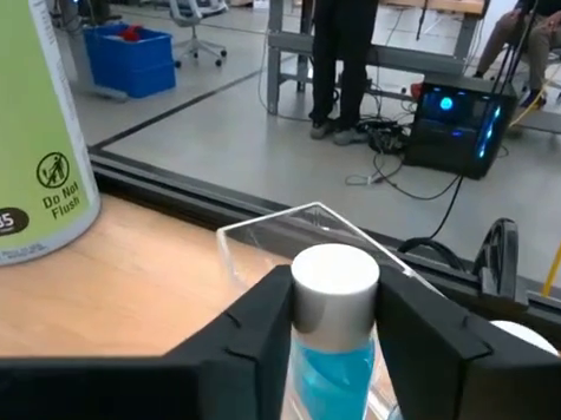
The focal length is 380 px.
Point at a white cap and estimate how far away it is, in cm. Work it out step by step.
Position in the image: (336, 270)
Opposite edges: (335, 244), (335, 352)
Apparent size = 352 - 244 = 108 px
Physical size ≈ 2.8 cm
Distance from the camera = focal length · physical size / apparent size = 380 · 2.8 / 108 = 9.9 cm
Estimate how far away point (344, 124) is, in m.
2.297
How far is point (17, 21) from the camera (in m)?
0.190
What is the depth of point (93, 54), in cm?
270.0
